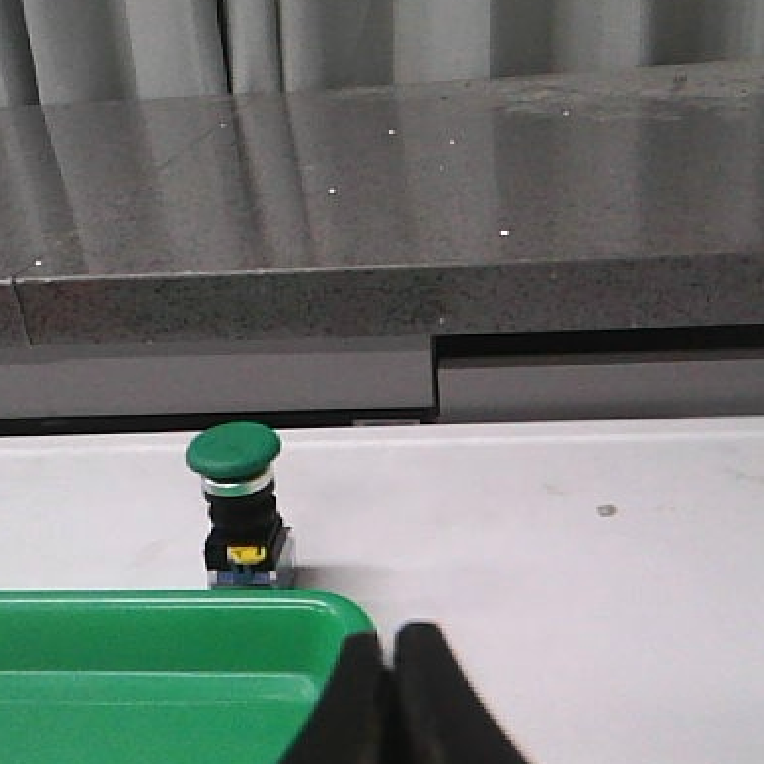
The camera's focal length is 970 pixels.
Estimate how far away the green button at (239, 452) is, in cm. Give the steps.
True span ~ 3.6 cm
Edge pixels: (186, 452), (277, 452)
Span in the image = 277 - 186 = 91 px
Depth = focal length * true span / span in the image = 970 * 3.6 / 91 = 38.4 cm
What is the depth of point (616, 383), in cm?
54.2
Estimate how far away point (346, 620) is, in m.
0.365
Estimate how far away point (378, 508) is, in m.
0.482
